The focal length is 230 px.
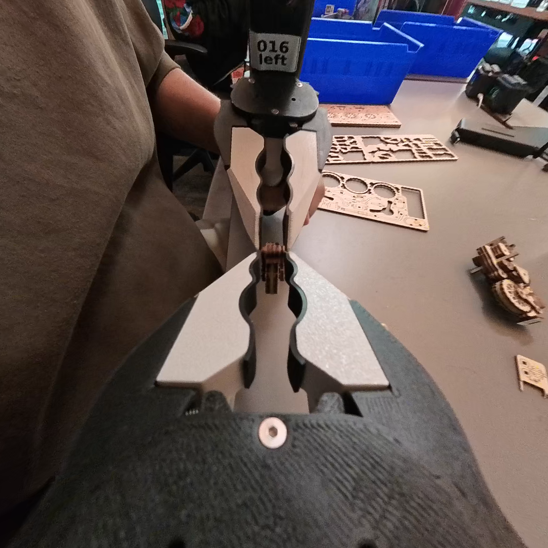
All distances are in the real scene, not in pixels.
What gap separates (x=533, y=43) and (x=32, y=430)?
10.157ft

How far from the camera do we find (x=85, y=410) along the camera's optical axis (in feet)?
0.502

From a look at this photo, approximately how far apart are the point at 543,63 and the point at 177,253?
865 mm

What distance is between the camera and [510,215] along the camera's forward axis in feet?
1.083

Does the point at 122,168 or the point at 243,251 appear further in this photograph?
the point at 243,251

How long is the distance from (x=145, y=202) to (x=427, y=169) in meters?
0.433

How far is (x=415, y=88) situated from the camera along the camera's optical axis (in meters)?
0.625

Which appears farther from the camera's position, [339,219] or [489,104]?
[489,104]

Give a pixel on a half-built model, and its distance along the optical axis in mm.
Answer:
(507, 281), 228 mm

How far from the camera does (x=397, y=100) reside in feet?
1.844

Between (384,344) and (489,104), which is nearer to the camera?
(384,344)

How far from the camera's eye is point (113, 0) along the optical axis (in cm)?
19.0

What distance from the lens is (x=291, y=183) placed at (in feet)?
0.531

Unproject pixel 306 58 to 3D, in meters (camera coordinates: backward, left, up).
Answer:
(-0.454, -0.063, 0.426)

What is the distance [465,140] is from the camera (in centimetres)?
45.2

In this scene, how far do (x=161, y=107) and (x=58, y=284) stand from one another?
0.301 meters

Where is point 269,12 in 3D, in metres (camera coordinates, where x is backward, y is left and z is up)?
(-0.153, 0.003, 0.174)

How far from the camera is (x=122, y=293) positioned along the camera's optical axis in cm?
18.2
